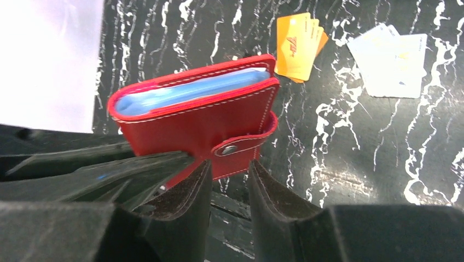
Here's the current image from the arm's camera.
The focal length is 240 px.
Sideways adjustment for the red card holder at pixel (218, 126)? -> 0.2 inches to the left
